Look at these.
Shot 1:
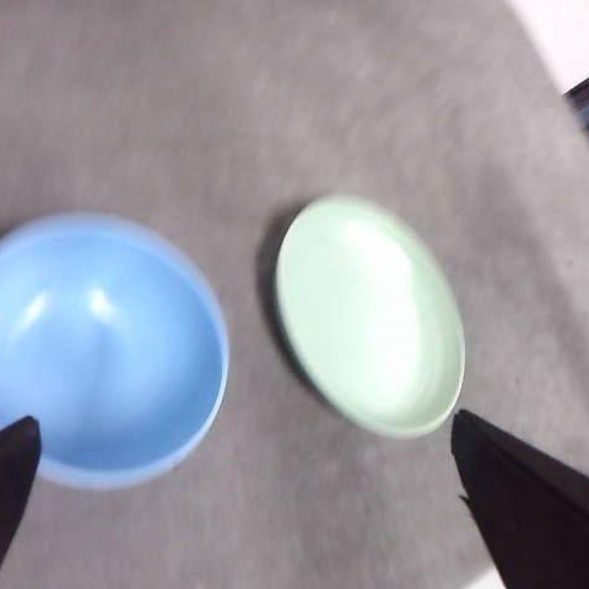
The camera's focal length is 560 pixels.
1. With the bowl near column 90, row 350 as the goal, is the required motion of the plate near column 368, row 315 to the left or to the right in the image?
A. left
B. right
A.
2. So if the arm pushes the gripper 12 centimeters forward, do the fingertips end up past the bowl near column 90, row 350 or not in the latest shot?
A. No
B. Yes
A.
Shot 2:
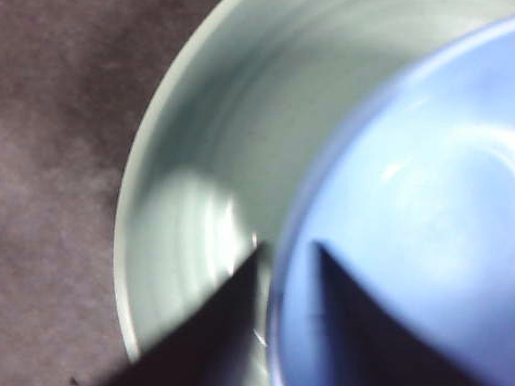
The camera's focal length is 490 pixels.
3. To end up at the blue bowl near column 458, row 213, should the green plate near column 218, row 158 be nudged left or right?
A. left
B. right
B.
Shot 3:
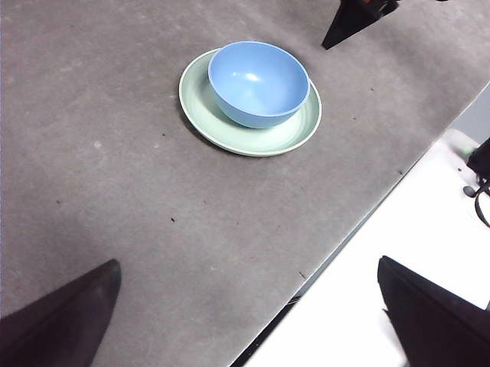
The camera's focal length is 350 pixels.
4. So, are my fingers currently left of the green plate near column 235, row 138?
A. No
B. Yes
A.
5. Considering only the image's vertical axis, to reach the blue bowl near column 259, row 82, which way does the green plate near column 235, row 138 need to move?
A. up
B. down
A.
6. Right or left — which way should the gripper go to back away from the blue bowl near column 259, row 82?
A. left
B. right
A.
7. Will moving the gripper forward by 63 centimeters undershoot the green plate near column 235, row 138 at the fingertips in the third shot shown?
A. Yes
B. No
B.
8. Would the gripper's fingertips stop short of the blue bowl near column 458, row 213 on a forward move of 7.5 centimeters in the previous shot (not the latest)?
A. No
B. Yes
A.
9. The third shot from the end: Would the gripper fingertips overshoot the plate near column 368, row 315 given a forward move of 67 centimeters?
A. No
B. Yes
B.
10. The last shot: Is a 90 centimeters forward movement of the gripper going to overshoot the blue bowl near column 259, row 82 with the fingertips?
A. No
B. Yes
B.
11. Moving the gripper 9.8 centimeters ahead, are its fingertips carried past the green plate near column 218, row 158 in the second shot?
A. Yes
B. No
A.
